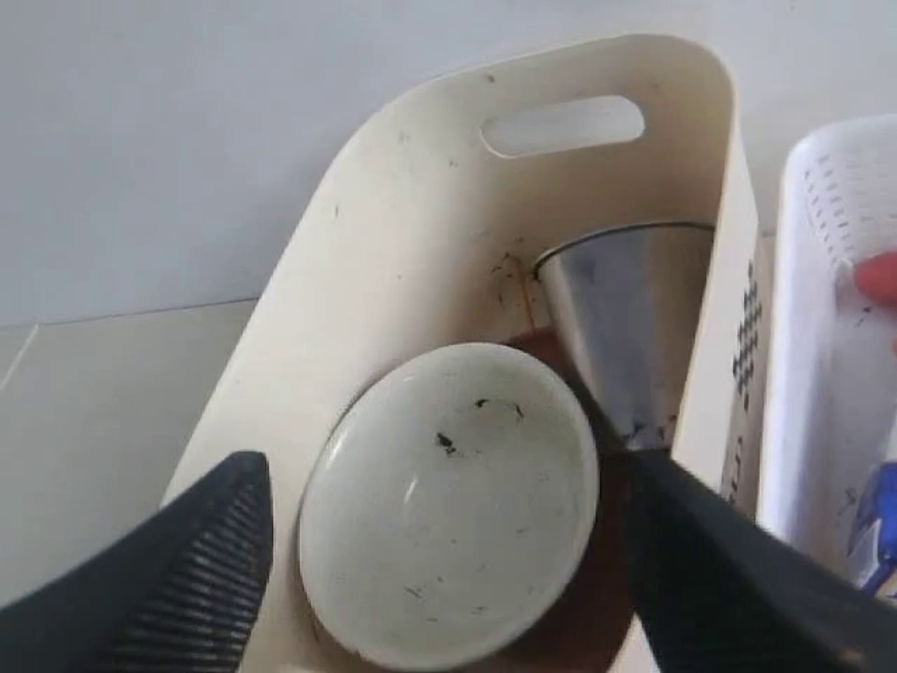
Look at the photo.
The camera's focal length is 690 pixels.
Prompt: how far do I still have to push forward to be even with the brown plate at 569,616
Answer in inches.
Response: I'd say 3.8 inches.

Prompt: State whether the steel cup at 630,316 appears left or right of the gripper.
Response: The steel cup at 630,316? right.

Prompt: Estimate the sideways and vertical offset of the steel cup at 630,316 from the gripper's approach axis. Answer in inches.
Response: Aligning the claw with the steel cup at 630,316 in gripper coordinates takes 2.8 inches to the right and 0.8 inches down.

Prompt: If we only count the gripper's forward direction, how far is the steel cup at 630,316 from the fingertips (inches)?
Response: Close to 5.5 inches.

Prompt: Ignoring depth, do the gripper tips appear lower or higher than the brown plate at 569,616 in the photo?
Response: In the photo, the gripper tips appear higher than the brown plate at 569,616.

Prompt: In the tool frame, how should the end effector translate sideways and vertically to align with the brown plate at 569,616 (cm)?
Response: Move the gripper 4.7 centimeters to the right and 12.1 centimeters down.

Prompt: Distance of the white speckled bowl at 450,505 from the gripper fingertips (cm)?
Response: I estimate 19.6 centimeters.

